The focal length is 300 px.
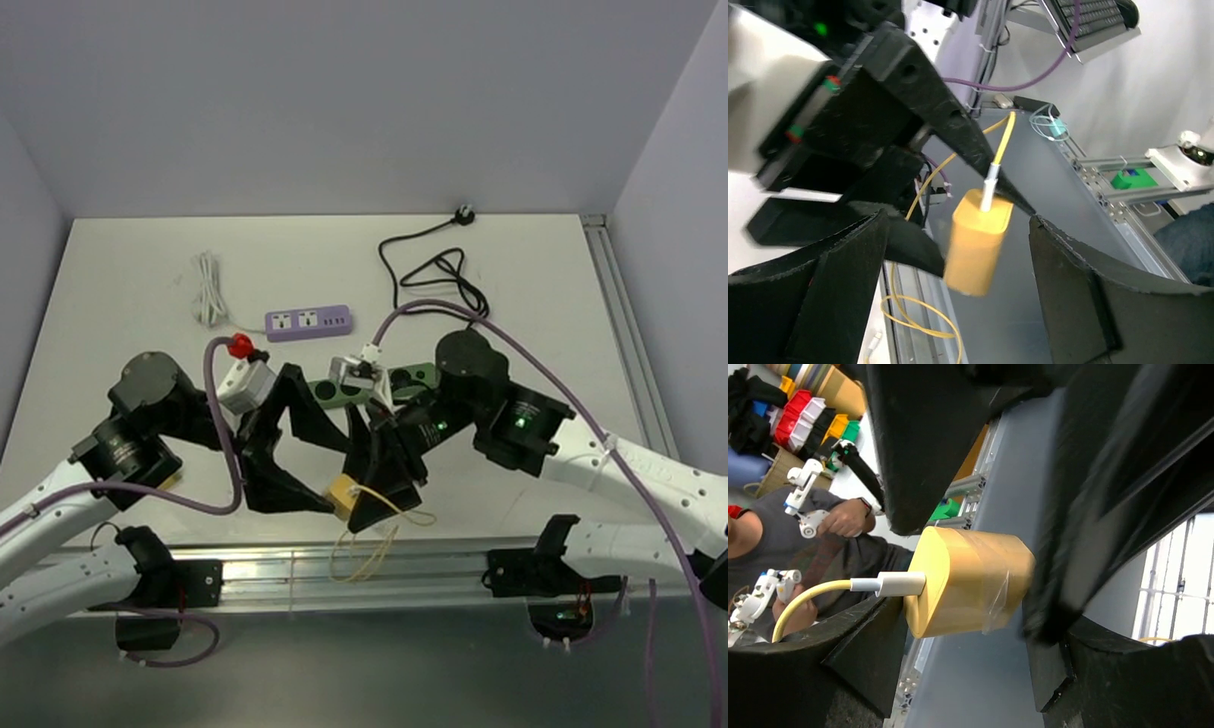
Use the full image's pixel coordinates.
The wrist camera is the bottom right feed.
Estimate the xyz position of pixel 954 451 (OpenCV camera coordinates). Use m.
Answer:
(-0.010, -0.040, 0.127)

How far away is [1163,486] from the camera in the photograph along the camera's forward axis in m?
0.072

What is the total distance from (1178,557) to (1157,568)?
2.5 centimetres

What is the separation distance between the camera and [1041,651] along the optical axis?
0.101 m

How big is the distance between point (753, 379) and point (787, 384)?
185 millimetres

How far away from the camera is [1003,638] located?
0.517 metres

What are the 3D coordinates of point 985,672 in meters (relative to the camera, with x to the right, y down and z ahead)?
(0.015, 0.225, 0.519)

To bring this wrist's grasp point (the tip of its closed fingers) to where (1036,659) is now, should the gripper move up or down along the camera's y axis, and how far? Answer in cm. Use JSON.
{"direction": "down", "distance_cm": 2.4}

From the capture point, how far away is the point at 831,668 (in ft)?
0.221

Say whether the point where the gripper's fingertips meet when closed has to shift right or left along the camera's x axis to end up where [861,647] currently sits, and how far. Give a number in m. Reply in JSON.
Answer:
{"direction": "left", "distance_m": 0.028}

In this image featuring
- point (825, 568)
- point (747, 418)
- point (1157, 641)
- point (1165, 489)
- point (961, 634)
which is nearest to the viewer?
point (1165, 489)

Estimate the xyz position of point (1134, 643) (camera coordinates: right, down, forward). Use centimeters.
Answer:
(3.6, 2.3, 6.8)

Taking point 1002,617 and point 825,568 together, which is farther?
point 825,568

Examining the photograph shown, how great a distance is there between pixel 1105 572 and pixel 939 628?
0.213 ft

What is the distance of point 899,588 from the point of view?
108 mm

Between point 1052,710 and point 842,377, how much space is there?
101.85 inches

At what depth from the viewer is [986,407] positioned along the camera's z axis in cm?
12.9

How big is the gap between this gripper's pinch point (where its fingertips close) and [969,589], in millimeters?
43

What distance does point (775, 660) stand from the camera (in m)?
0.049

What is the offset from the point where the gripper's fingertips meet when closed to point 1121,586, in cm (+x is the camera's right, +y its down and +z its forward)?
(19.9, 3.9, 25.0)

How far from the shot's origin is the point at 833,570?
940 millimetres

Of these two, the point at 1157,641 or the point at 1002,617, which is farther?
the point at 1157,641

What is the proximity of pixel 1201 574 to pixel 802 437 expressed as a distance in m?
2.414

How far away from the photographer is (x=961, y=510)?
2.629 feet

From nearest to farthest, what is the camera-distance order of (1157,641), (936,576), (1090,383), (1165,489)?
(1090,383), (1165,489), (936,576), (1157,641)

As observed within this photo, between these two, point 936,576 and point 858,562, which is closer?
point 936,576

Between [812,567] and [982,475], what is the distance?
2.013 feet
